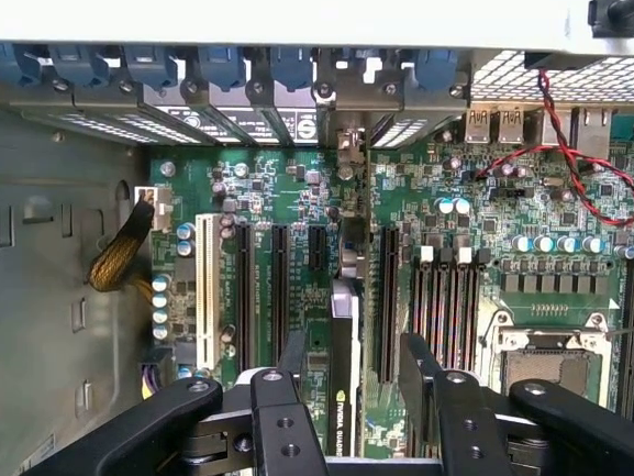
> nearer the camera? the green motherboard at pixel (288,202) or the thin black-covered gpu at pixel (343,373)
I'd say the thin black-covered gpu.
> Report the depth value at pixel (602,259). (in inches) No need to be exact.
Depth: 10 in.
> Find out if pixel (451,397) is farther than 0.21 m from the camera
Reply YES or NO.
NO
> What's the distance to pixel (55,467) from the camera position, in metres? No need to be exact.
Approximately 0.07 m.
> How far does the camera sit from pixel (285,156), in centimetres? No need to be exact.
24 cm or so.
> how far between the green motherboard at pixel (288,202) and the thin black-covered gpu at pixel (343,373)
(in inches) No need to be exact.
That's roughly 4 in.
